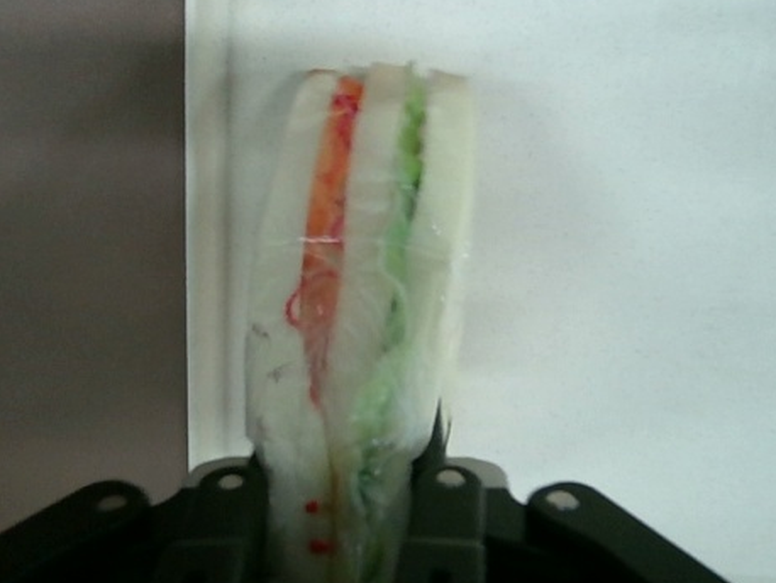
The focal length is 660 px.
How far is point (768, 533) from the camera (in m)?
0.271
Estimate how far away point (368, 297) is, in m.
0.129
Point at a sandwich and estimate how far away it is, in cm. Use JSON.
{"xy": [356, 312], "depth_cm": 12.7}
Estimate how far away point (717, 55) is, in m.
0.213
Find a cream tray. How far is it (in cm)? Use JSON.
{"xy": [676, 177], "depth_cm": 22.5}
